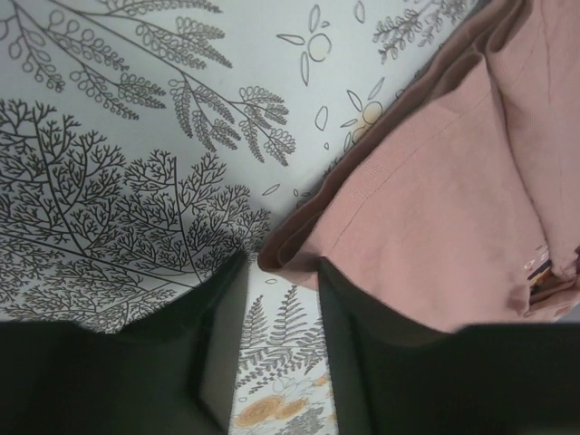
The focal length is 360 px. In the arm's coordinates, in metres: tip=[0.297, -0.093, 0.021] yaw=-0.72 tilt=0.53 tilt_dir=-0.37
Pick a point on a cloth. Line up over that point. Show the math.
Cloth: at (431, 227)
Spot straight below the gripper: (277, 261)
Gap right in the picture ≈ 0.094 m
Gap up in the picture ≈ -0.018 m, ignoring height (the point only appears above the landing spot because of the viewpoint)
Picture right, in the arm's axes = (cos(yaw), sin(yaw)) = (cos(-0.72), sin(-0.72)) = (0.752, -0.659)
Picture up, in the arm's axes = (-sin(yaw), cos(yaw)) = (0.659, 0.752)
Move = gap right × picture right + gap up × picture up = 0.094 × (0.752, -0.659) + (-0.018) × (0.659, 0.752) = (0.059, -0.075) m
Goal = tip + move = (0.297, -0.093) + (0.059, -0.075) = (0.356, -0.168) m
Length of the move = √(0.059² + (-0.075)²) = 0.095 m
Lined up already (within 0.02 m)? 0.095 ≥ 0.02, so no
